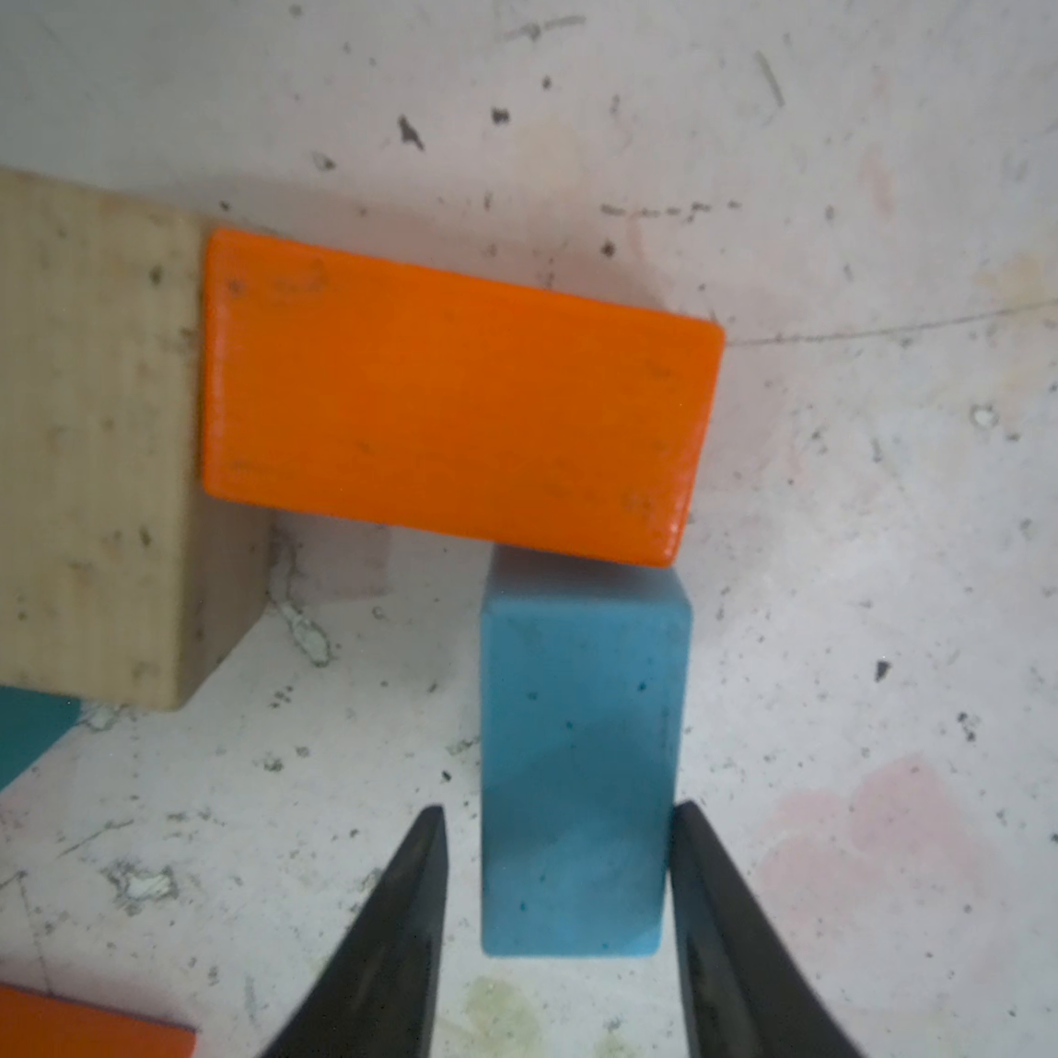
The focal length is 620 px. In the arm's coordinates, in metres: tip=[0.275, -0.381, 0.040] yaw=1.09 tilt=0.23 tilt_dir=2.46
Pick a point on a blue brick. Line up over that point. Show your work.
Blue brick: at (582, 622)
Spot straight below the gripper: (562, 845)
Error right in the picture ≈ 0.003 m
Error up in the picture ≈ 0.036 m
Picture right, in the arm's axes = (cos(yaw), sin(yaw)) = (cos(1.09), sin(1.09)) = (0.462, 0.887)
Picture up, in the arm's axes = (-sin(yaw), cos(yaw)) = (-0.887, 0.462)
Move = error right · picture right + error up · picture up = 0.003 · (0.462, 0.887) + 0.036 · (-0.887, 0.462) = (-0.031, 0.019) m
Target = tip + move = (0.275, -0.381) + (-0.031, 0.019) = (0.244, -0.362) m
Distance to move = √((-0.031)² + 0.019²) = 0.036 m
Lined up before moving (within 0.02 m)? 0.036 ≥ 0.02, so no
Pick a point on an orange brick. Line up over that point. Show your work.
Orange brick: at (410, 396)
Spot straight below the gripper: (562, 845)
Error right in the picture ≈ -0.018 m
Error up in the picture ≈ 0.065 m
Picture right, in the arm's axes = (cos(yaw), sin(yaw)) = (cos(1.09), sin(1.09)) = (0.462, 0.887)
Picture up, in the arm's axes = (-sin(yaw), cos(yaw)) = (-0.887, 0.462)
Move = error right · picture right + error up · picture up = -0.018 · (0.462, 0.887) + 0.065 · (-0.887, 0.462) = (-0.066, 0.014) m
Target = tip + move = (0.275, -0.381) + (-0.066, 0.014) = (0.209, -0.367) m
Distance to move = √((-0.066)² + 0.014²) = 0.067 m
Lined up before moving (within 0.02 m)? 0.067 ≥ 0.02, so no
